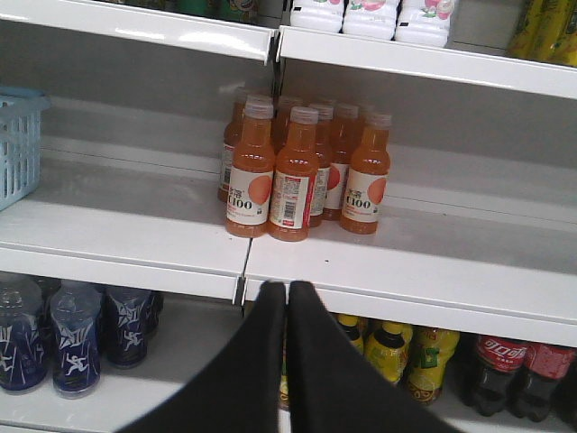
Q1. Locate any dark plastic cola bottles with one point.
A1. column 505, row 365

Q2. In the actual world, point column 148, row 65 is how far from point column 265, row 382? Roughly is fine. Use a full sentence.
A2. Measured in 3D, the distance from point column 148, row 65 to point column 265, row 382 is 83 cm.

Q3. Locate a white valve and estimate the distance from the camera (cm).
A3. I can't tell, because I don't see any white valve.

Q4. Determine whether point column 467, row 28 is positioned at a distance of less than 30 cm from the camera. Reply YES or NO.
A4. NO

